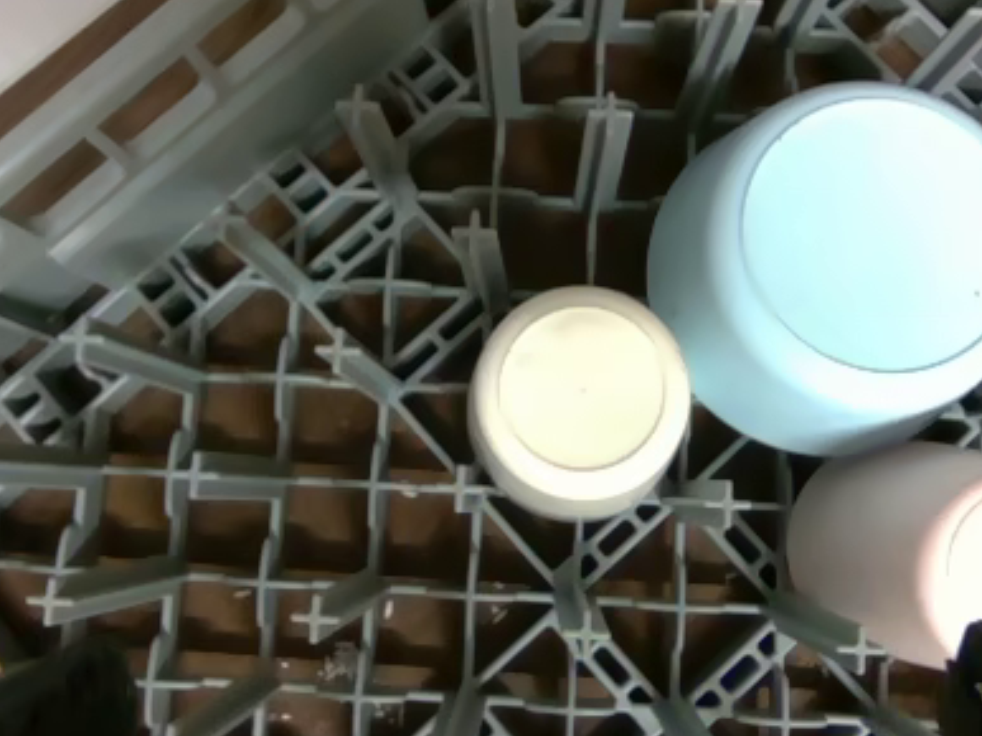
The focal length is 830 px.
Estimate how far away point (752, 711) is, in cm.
29.8
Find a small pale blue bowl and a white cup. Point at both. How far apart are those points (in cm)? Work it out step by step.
Small pale blue bowl: pixel (846, 234), depth ≈ 23.2 cm
White cup: pixel (947, 534), depth ≈ 22.0 cm
Offset across the image ≈ 8.6 cm
Depth offset = 23.2 - 22.0 = 1.2 cm
Straight-line distance = √(offset across the image² + depth offset²) = √(8.6² + 1.2²) = 8.7 cm
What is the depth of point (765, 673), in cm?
30.1
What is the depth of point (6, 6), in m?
0.316
